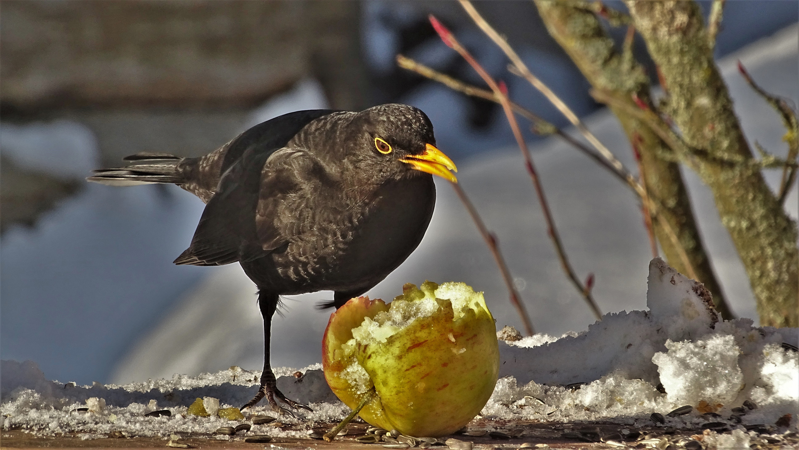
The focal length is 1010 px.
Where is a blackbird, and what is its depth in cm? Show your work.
Position in the image: (308, 203)
Edges: (91, 181), (455, 171)
Apparent span = sqrt((455 - 91)**2 + (181 - 171)**2) = 364 px
Physical span ~ 17.1 cm
Distance = focal length * physical span / apparent span = 1010 * 17.1 / 364 = 47.4 cm
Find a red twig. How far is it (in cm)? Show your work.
Position in the image: (527, 161)
Edges: (432, 14), (599, 319)
Apparent span = sqrt((599 - 432)**2 + (319 - 14)**2) = 348 px
Physical span ~ 18.7 cm
Distance = focal length * physical span / apparent span = 1010 * 18.7 / 348 = 54.3 cm
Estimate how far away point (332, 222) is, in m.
0.461
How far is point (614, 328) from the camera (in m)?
0.471
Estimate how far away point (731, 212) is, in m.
0.599
